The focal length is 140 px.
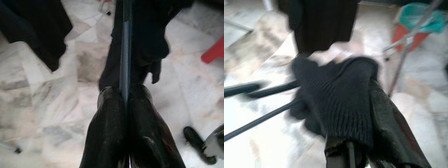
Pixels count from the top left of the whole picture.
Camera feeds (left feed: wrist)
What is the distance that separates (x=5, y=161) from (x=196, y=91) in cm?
116.4

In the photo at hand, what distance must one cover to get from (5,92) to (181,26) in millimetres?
1298

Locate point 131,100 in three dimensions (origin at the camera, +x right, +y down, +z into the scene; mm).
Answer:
(9, 9, 73)

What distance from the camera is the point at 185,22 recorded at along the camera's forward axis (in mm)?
999

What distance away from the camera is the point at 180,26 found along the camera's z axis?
99.3 centimetres

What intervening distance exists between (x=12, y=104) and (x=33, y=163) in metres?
0.397

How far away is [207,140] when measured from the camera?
51.0 cm

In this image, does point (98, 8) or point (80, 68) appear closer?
point (80, 68)

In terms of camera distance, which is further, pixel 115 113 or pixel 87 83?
pixel 87 83

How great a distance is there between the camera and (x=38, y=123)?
33.40 inches

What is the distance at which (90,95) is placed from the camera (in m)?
0.867

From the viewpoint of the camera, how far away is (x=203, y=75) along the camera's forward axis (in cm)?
85.0

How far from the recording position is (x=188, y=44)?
3.064ft

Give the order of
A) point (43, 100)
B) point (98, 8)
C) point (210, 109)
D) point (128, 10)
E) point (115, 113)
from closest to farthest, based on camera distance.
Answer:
point (115, 113), point (128, 10), point (210, 109), point (43, 100), point (98, 8)

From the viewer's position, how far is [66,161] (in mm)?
763

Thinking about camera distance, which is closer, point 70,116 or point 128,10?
point 128,10

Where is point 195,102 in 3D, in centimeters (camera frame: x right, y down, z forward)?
(45.3, 10.7, 78.0)

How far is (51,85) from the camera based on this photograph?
925 millimetres

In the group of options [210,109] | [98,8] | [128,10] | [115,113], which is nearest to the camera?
[115,113]

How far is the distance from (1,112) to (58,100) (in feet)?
1.257

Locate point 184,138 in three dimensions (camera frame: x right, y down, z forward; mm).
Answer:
(356, 275, 713)

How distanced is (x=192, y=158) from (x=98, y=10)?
114.1 cm
